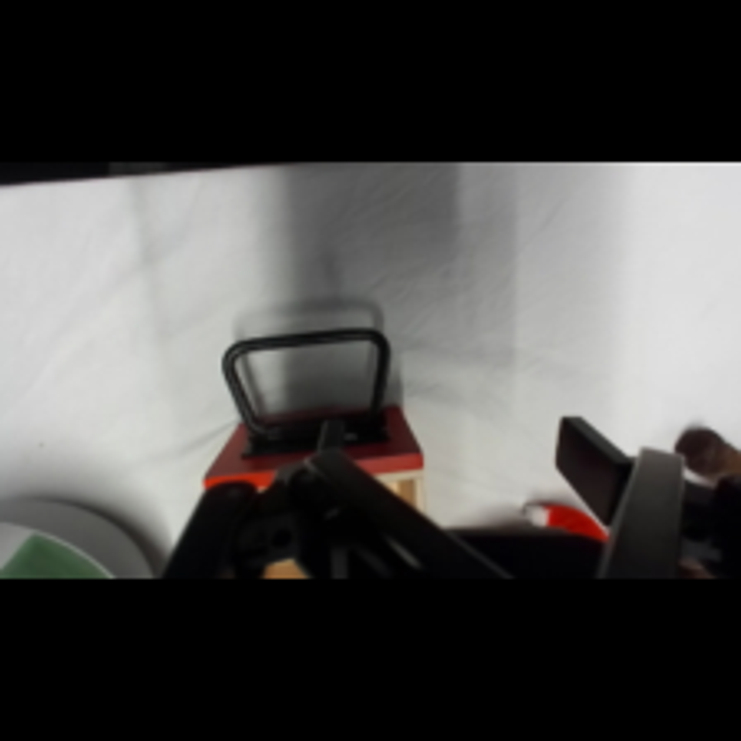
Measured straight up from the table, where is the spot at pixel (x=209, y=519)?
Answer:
Approx. 20.0 cm
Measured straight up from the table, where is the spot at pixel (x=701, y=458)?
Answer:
Approx. 2.0 cm
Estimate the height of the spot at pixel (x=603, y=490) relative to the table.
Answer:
Approx. 18.1 cm
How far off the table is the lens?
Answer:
Approx. 28.4 cm
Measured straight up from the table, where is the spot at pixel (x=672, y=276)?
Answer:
Approx. 0.0 cm
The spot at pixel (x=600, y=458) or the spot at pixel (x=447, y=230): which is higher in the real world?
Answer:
The spot at pixel (x=600, y=458)
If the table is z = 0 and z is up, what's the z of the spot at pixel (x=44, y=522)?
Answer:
Approx. 3.9 cm
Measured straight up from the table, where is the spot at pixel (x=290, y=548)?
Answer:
Approx. 19.2 cm
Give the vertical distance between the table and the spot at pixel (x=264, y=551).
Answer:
Approx. 19.4 cm
